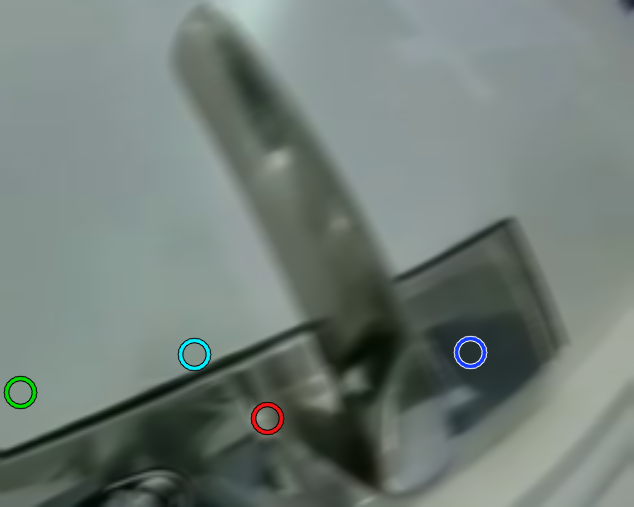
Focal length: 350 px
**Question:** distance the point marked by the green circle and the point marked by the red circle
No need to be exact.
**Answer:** Straight line: 10cm.

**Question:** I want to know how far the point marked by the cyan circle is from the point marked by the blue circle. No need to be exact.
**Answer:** approx 11cm

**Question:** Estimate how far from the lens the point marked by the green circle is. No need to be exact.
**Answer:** Roughly 9cm from the viewpoint.

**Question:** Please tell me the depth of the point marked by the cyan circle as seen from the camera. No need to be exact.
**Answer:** It's 12cm away.

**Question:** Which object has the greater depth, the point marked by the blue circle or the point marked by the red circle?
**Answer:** The point marked by the blue circle is further.

